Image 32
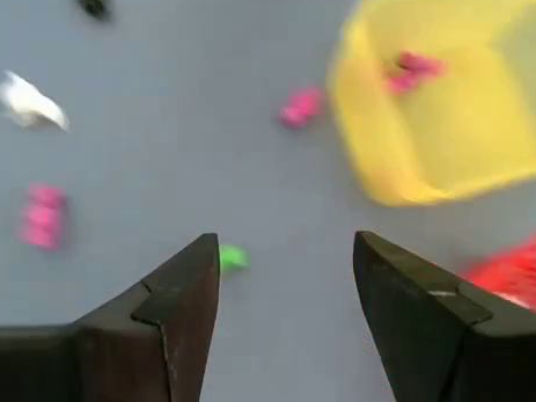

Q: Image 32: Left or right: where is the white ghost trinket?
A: Left.
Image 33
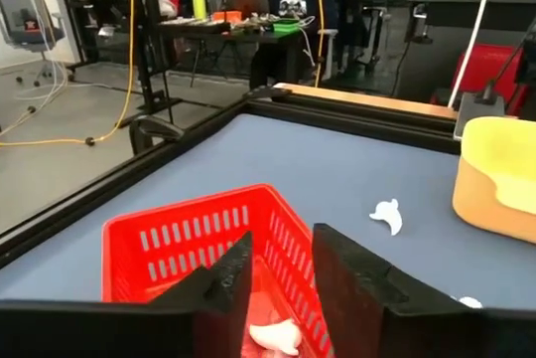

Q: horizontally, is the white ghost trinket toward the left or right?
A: Right.
